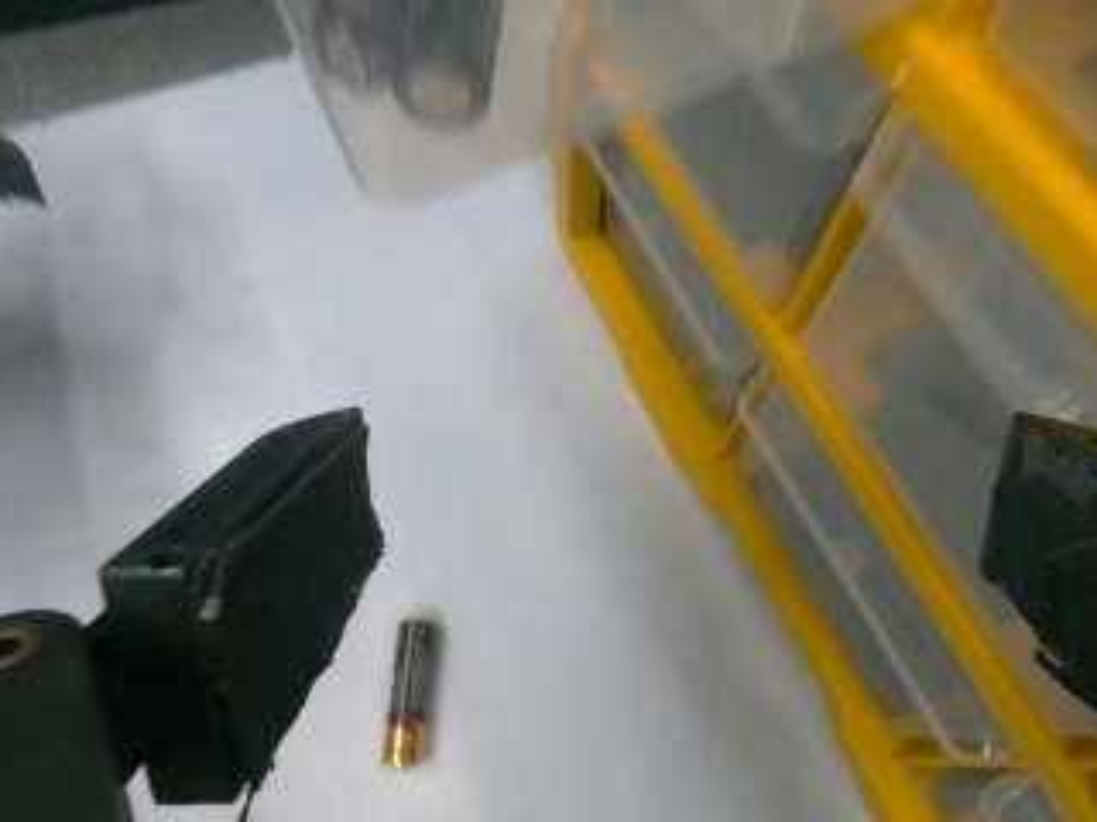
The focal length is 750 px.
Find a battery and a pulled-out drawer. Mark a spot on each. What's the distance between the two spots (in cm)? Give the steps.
Battery: at (409, 690), depth ≈ 26.7 cm
Pulled-out drawer: at (426, 87), depth ≈ 9.2 cm
Offset in the image plane ≈ 14.9 cm
Depth offset = 26.7 − 9.2 = 17.5 cm
Distance = √(offset in the image plane² + depth offset²) = √(14.9² + 17.5²) = 23.0 cm
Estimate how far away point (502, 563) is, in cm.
30.0
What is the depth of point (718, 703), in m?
0.28
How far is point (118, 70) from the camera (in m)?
1.22
